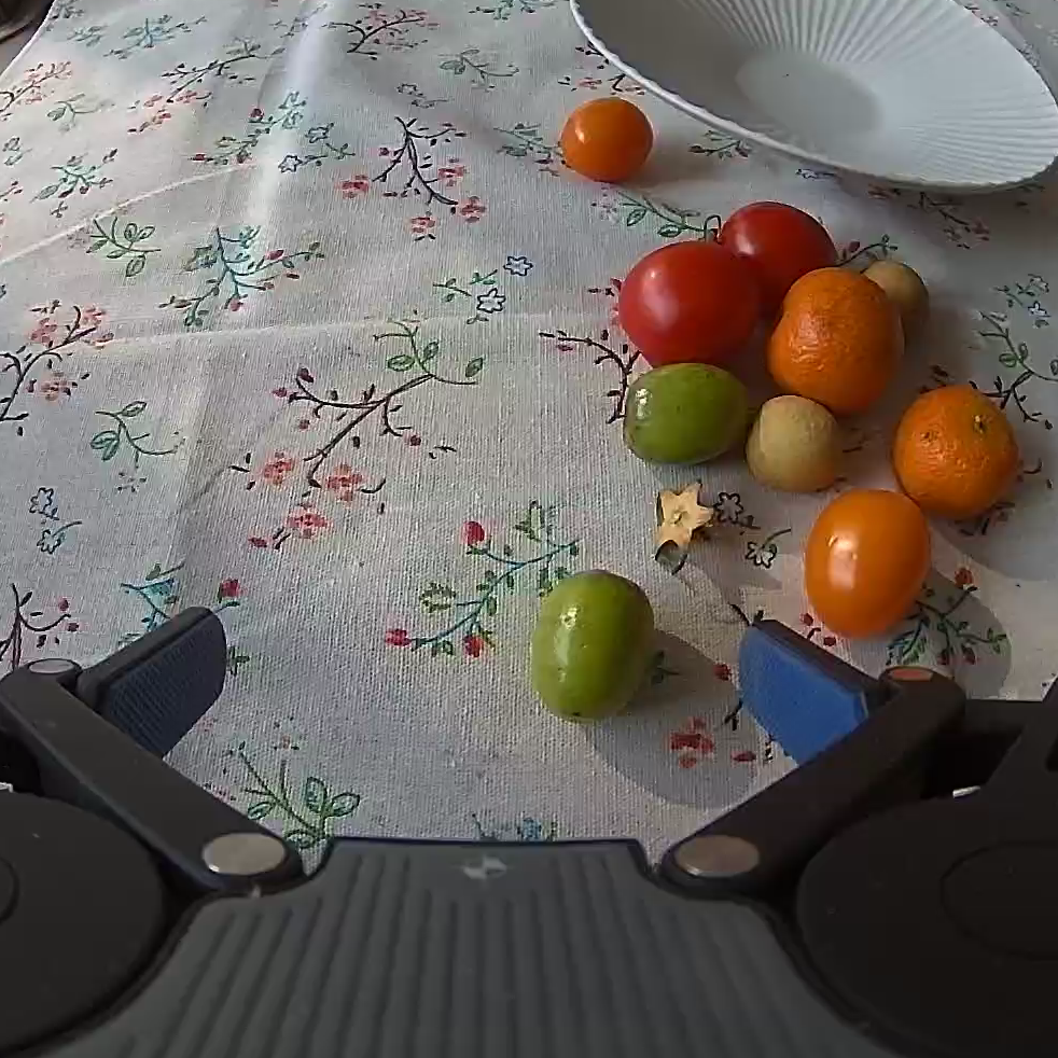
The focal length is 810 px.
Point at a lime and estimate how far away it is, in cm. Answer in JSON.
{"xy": [589, 645], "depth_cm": 16.4}
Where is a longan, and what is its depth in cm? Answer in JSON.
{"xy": [794, 441], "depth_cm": 19.2}
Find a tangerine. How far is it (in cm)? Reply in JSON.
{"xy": [832, 342], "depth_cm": 19.4}
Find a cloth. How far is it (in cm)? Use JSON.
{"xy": [182, 347], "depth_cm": 24.2}
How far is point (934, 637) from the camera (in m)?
0.175
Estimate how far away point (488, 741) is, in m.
0.175
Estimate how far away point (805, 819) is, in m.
0.064
